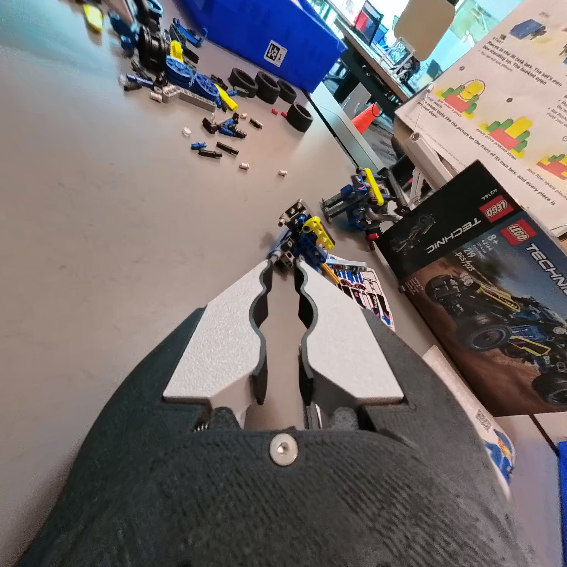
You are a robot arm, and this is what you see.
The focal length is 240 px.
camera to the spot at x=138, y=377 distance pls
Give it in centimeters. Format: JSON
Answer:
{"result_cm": 6.8}
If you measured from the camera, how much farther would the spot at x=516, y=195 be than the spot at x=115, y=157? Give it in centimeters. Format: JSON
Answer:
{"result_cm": 12.8}
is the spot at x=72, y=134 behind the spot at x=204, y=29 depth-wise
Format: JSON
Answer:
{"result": false}
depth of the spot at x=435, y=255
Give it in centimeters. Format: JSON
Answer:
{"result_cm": 28.6}
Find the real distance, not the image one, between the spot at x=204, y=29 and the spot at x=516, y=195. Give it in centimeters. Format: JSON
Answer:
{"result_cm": 48.6}
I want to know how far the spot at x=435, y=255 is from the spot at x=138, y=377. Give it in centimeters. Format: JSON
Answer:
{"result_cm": 31.9}
